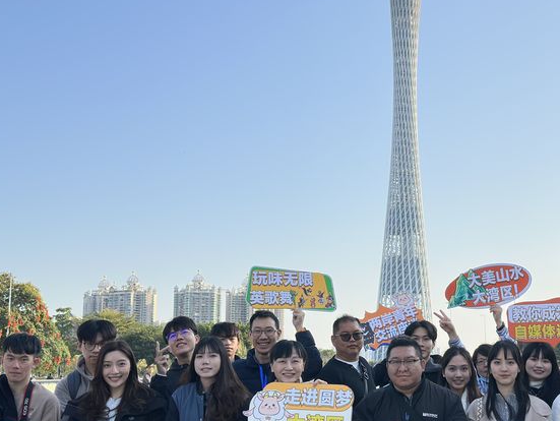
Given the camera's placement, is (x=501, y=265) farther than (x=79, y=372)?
Yes

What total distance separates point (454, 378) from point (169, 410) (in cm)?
164

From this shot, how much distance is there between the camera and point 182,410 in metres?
4.37

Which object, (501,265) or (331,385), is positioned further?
(501,265)

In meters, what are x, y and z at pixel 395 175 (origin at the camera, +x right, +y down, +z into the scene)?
(8.08, -2.42, 54.21)

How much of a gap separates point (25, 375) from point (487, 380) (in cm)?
256

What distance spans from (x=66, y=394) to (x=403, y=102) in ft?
166

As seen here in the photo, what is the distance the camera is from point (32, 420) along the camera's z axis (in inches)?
177

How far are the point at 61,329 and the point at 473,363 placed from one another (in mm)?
62012

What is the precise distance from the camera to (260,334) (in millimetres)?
5062

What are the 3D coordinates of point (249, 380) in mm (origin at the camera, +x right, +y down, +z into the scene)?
(-180, 1047, 4848)

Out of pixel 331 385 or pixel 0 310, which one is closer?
pixel 331 385

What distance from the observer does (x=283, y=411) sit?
412 centimetres

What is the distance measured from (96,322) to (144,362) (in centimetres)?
5089

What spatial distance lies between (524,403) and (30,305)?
42.4 meters

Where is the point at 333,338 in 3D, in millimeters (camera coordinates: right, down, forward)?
(335, 786, 4801)

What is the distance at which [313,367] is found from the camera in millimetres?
5019

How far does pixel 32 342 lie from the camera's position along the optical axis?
4456 mm

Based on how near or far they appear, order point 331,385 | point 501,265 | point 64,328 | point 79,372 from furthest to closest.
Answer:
1. point 64,328
2. point 501,265
3. point 79,372
4. point 331,385

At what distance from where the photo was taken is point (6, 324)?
4169cm

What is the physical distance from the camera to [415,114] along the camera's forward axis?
53847mm

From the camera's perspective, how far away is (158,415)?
14.3 feet

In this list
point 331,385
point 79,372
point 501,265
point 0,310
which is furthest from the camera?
point 0,310
